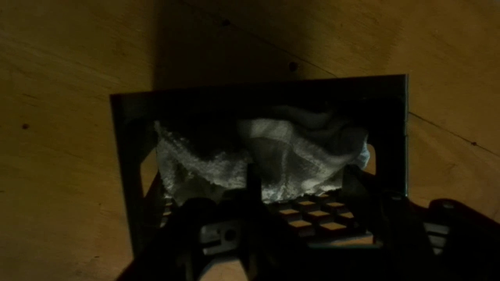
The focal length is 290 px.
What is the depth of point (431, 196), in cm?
30.9
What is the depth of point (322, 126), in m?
0.174
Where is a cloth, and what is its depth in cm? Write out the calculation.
Position in the image: (302, 144)
Endpoints: (258, 118), (269, 202)
Span in pixels = √((269 - 258)² + (202 - 118)²) = 85 px
Physical span ≈ 5.0 cm
Depth = focal length × physical span / span in pixels = 290 × 5.0 / 85 = 17.1 cm
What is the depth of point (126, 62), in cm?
23.1
